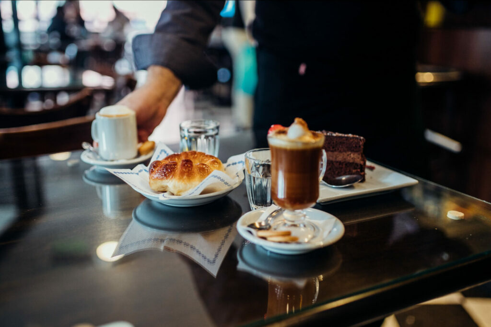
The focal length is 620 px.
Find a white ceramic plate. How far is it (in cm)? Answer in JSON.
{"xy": [293, 247], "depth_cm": 77.1}
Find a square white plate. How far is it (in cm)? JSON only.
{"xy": [368, 186], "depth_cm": 101.2}
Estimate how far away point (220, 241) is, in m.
0.836
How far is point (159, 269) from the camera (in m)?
0.768
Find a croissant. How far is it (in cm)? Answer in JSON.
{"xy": [182, 171], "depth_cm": 93.2}
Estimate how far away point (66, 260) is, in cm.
79.4
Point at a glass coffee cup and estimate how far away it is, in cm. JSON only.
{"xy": [296, 176], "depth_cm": 80.6}
